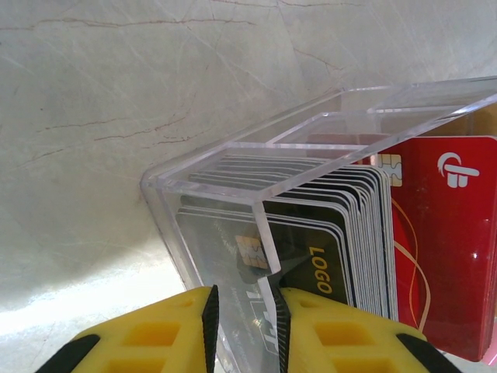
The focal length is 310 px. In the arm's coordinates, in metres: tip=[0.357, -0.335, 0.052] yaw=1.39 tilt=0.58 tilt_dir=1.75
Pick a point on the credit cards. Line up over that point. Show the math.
Credit cards: at (326, 225)
Where the gripper would land: (245, 301)
Error right in the image ≈ 0.009 m
Error up in the image ≈ 0.031 m
Image right, in the arm's axes = (cos(yaw), sin(yaw)) = (cos(1.39), sin(1.39)) = (0.180, 0.984)
Image up, in the arm's axes = (-sin(yaw), cos(yaw)) = (-0.984, 0.180)
Move = error right × image right + error up × image up = 0.009 × (0.180, 0.984) + 0.031 × (-0.984, 0.180) = (-0.029, 0.014) m
New position = tip + move = (0.357, -0.335) + (-0.029, 0.014) = (0.328, -0.321) m
Length of the move = √((-0.029)² + 0.014²) = 0.032 m
Lined up before the move (within 0.02 m)? 0.032 ≥ 0.02, so no
